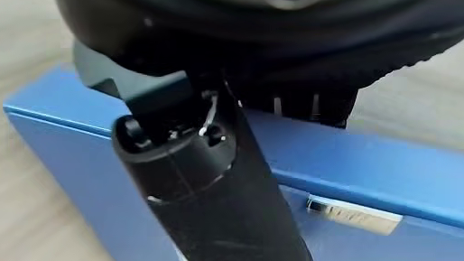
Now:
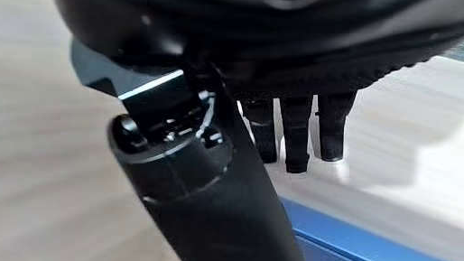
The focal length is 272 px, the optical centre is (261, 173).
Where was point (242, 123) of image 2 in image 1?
on the gripper
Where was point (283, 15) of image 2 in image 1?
on the gripper
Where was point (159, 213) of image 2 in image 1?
on the gripper
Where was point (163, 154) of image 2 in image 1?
on the gripper
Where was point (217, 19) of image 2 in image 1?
on the gripper
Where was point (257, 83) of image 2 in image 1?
on the gripper
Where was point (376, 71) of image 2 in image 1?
on the gripper
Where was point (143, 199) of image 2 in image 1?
on the gripper
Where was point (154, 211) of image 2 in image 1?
on the gripper
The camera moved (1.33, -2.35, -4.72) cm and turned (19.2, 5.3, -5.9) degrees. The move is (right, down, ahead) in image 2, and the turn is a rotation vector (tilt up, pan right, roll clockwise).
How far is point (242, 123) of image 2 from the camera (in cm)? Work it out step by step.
Same point in image 1: it moves with the camera, so can't triangulate
Depth by eye ≈ 6.5 cm
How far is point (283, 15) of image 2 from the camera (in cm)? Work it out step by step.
Same point in image 1: it moves with the camera, so can't triangulate
Depth by eye ≈ 4.7 cm
